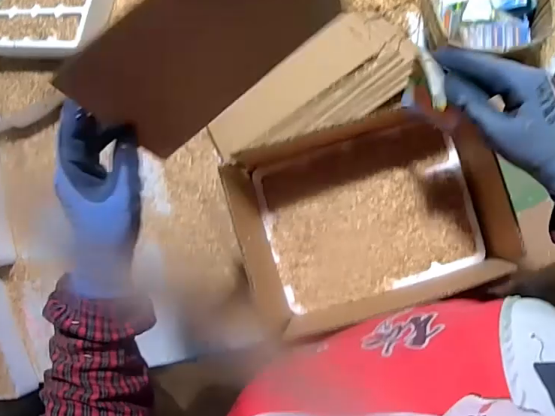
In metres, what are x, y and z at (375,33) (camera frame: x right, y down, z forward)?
(0.141, -0.254, 0.625)

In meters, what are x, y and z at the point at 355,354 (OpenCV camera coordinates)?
(0.054, 0.111, 0.332)

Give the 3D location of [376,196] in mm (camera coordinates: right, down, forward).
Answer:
(113, -12, 521)

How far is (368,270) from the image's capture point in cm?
52.6

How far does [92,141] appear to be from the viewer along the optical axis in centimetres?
35.5

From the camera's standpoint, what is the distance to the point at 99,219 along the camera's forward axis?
355 mm

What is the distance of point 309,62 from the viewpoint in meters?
0.613

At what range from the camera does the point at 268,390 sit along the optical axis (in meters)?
0.314

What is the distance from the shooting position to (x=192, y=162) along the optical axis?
0.730 m

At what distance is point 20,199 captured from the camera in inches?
31.84

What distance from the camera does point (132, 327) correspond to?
1.247 feet

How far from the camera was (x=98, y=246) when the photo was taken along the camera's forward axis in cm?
36.0
